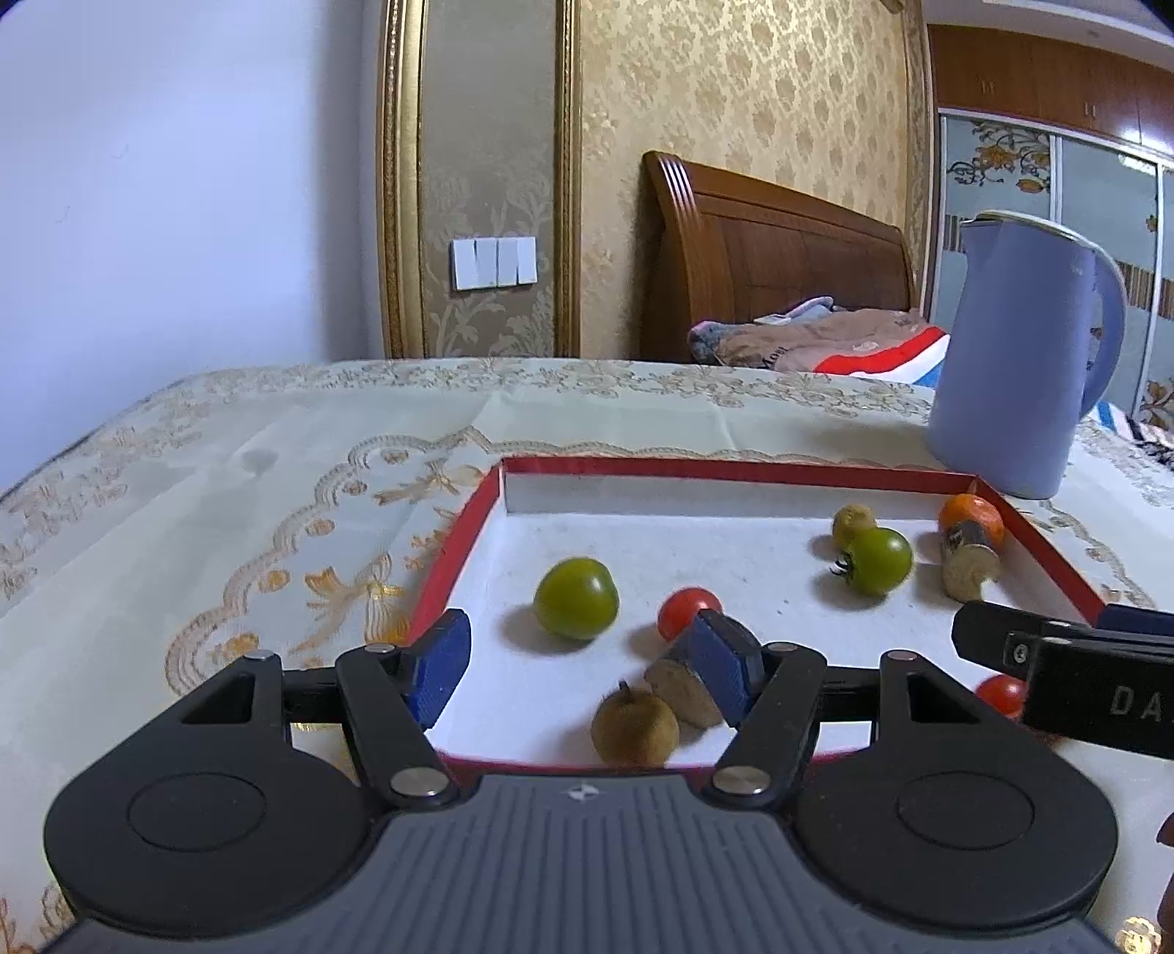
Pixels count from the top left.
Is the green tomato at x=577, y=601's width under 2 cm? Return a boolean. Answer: False
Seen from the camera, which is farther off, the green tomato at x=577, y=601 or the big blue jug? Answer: The big blue jug
